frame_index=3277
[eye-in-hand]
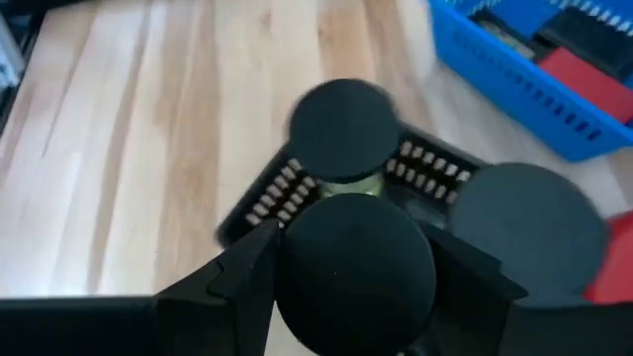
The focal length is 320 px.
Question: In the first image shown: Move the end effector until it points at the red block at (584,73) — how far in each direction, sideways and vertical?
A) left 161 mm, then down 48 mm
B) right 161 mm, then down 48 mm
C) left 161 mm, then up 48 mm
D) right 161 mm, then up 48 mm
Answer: D)

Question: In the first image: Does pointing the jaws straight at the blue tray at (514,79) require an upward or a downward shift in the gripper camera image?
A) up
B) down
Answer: A)

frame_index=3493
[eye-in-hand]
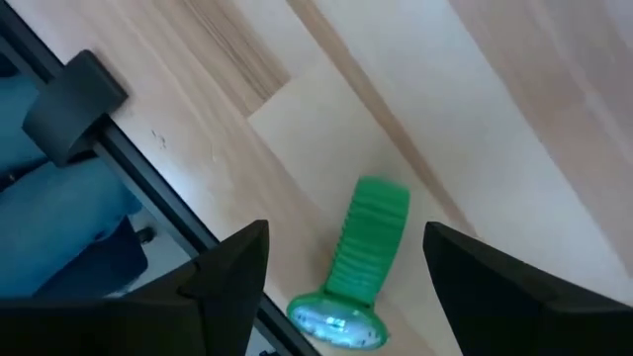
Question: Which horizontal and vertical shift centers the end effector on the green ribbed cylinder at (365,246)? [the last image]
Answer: Right 7 mm, then down 7 mm.

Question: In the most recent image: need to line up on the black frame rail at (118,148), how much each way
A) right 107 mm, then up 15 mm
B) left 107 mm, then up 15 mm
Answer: B)

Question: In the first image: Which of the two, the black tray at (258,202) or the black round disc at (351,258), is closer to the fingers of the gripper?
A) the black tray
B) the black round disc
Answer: B)

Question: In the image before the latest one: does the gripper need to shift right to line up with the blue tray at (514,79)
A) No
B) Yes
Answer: B)

